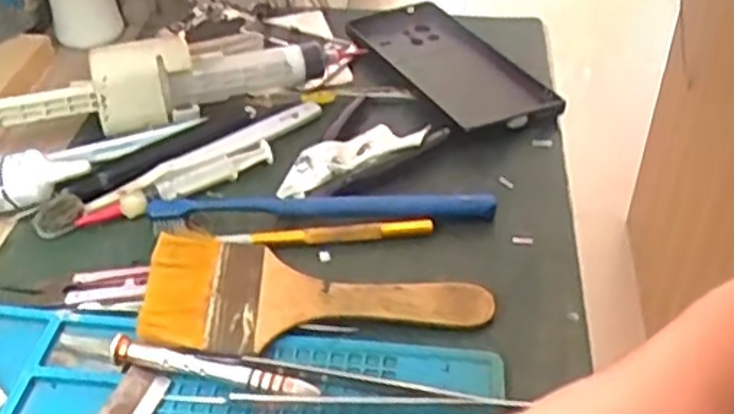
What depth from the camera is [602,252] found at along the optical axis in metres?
1.604

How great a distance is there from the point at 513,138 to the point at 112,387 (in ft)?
0.889

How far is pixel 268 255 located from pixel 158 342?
6.8 centimetres

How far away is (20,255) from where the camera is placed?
1.399 feet

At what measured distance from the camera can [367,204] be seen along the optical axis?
1.438 ft

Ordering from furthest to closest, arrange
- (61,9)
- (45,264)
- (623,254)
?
(623,254), (61,9), (45,264)

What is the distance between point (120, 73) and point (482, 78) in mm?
246

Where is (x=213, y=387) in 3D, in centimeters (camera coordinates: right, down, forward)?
(-6.7, 7.8, 35.8)

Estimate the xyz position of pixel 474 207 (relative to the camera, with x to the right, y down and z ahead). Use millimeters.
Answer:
(58, 0, 443)

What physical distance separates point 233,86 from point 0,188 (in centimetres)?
15.3

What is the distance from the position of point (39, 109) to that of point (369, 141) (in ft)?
0.651

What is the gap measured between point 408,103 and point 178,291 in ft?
0.695

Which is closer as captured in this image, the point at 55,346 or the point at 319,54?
the point at 55,346

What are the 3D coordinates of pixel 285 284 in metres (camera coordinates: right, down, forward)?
(-0.039, 0.037, 0.395)

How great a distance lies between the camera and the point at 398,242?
43.5 cm

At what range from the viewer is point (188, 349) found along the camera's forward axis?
0.367m

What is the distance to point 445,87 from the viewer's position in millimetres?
600

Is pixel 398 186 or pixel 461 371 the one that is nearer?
pixel 461 371

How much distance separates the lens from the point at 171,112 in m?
0.498

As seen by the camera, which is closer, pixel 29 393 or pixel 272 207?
pixel 29 393

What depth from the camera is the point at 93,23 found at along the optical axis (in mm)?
602

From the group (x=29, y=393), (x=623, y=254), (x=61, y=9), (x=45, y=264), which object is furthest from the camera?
(x=623, y=254)

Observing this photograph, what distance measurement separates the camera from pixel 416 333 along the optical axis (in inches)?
15.03
